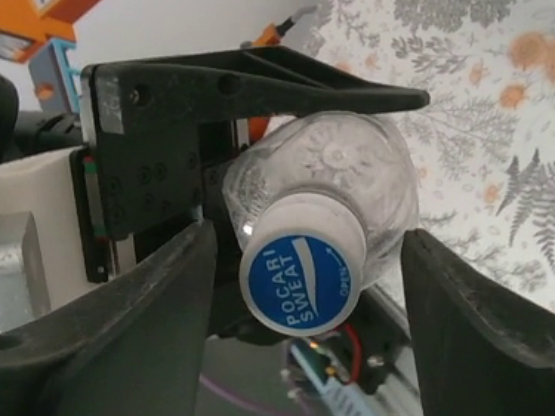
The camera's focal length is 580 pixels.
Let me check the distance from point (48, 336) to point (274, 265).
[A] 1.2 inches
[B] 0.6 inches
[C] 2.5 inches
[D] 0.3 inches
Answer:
C
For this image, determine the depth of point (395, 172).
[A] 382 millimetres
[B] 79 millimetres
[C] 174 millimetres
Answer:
C
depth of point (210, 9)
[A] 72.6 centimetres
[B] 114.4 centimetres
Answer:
A
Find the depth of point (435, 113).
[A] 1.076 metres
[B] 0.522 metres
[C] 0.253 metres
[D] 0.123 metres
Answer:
B
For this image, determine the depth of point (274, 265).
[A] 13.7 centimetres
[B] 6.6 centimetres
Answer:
A
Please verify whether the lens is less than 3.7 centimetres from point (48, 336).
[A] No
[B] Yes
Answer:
A
